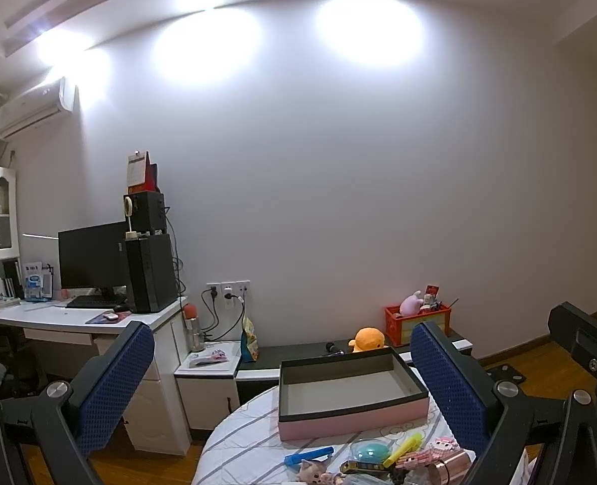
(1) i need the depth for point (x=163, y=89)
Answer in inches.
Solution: Roughly 63.1in.
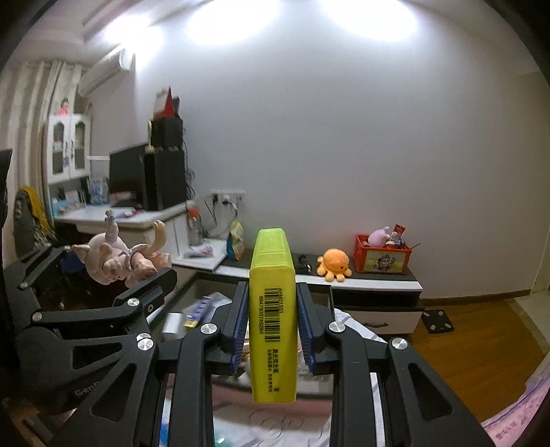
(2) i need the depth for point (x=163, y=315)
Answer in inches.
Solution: Roughly 11.6in.
